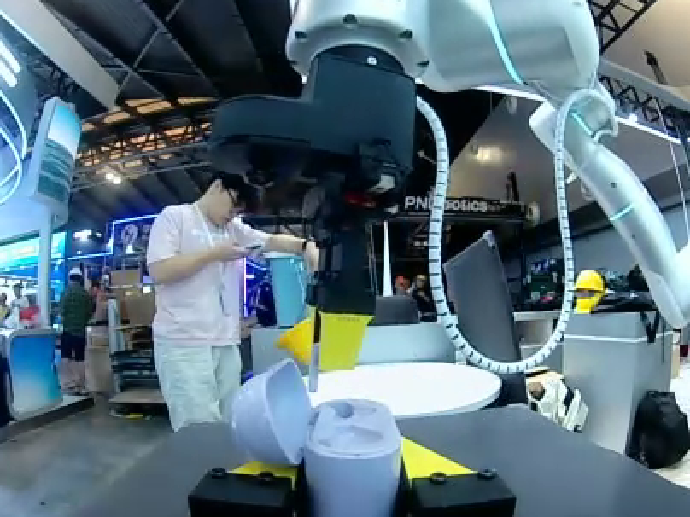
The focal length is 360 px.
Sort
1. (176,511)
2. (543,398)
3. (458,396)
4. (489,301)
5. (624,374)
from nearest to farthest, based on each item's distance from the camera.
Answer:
(176,511), (458,396), (489,301), (543,398), (624,374)

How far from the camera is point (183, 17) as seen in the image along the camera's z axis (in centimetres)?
328.5

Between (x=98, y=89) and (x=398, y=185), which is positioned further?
(x=98, y=89)

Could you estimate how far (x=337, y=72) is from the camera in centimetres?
18.4

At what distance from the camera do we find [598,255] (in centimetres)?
437.4

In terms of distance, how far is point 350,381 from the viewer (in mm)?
1072

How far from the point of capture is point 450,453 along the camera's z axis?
43.9 cm

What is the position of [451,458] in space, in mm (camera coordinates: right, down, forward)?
(146, 267, 418)

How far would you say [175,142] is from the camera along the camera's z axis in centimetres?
558.6

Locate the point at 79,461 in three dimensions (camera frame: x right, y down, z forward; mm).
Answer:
(-1669, 1179, 1499)

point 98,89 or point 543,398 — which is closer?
point 543,398

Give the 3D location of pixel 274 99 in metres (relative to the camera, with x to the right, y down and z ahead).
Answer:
(-0.037, -0.084, 0.174)

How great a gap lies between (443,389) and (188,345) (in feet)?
2.705

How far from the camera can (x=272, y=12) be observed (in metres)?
3.341

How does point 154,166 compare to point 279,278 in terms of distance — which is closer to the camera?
point 279,278

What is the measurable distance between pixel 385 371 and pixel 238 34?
4.382 meters

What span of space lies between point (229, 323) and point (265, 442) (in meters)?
1.253

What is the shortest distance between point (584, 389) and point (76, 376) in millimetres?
5126

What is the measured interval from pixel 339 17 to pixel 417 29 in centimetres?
4.9

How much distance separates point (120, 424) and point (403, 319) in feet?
8.461

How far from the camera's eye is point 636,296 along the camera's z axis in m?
1.495

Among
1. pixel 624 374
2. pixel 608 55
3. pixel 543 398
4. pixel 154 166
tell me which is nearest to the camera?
pixel 543 398

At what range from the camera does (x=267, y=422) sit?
0.082m
